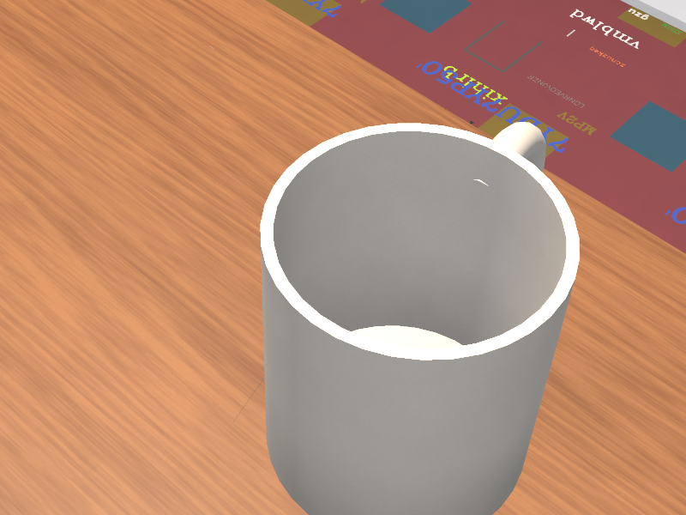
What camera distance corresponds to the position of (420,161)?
30.4 cm

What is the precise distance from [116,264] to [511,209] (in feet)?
0.446

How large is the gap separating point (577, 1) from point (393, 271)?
1.278 meters

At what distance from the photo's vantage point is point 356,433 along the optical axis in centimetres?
27.5

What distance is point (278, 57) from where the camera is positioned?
44.2 cm

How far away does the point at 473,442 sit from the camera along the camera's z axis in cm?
27.9

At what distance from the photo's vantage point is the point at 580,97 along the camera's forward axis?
1410 millimetres

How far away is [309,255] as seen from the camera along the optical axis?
314 mm

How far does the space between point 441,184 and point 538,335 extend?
6.3 centimetres

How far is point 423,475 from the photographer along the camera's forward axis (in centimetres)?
28.5

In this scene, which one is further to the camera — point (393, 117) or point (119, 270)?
point (393, 117)

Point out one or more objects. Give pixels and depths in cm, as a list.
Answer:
- mug (417, 280): 33.9 cm

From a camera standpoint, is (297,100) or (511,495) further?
(297,100)

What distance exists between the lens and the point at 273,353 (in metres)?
0.284

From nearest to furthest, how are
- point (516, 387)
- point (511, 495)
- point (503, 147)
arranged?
1. point (516, 387)
2. point (503, 147)
3. point (511, 495)

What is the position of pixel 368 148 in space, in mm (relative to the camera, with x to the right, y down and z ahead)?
(6, -27, 298)

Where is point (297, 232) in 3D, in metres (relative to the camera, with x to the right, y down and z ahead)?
(-0.011, -0.006, 0.301)

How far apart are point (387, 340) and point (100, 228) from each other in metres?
0.102
